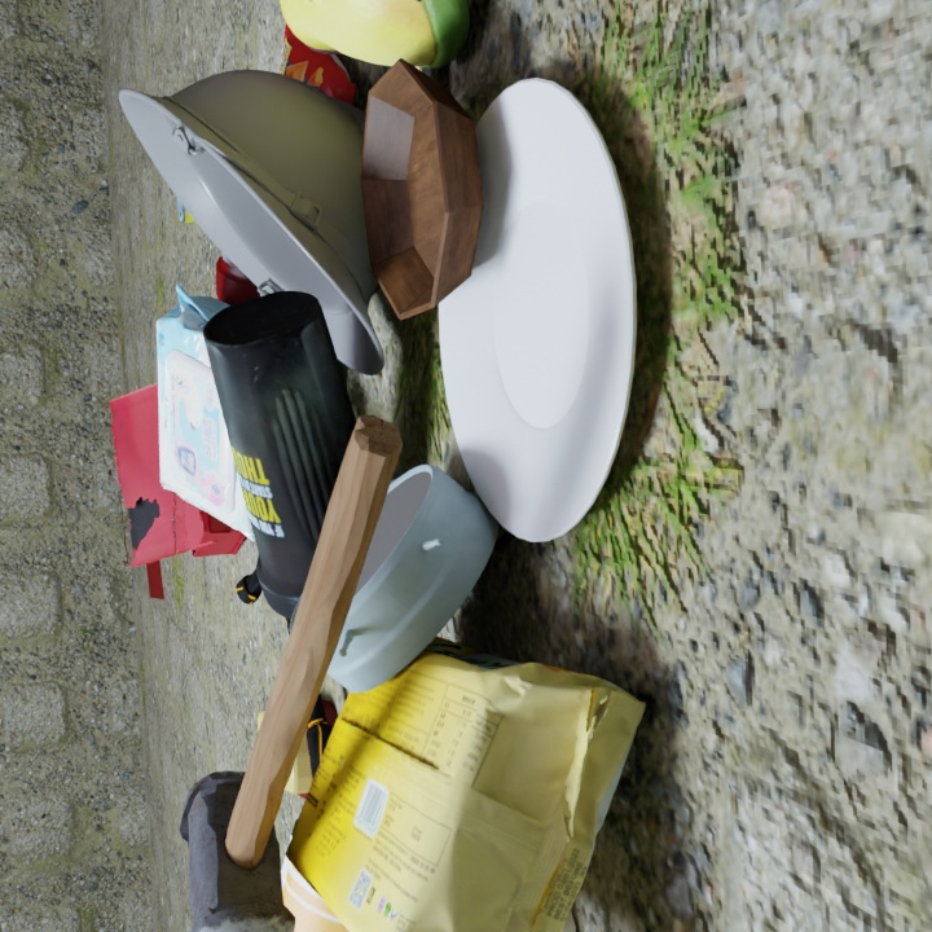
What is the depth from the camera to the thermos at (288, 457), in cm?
73.8
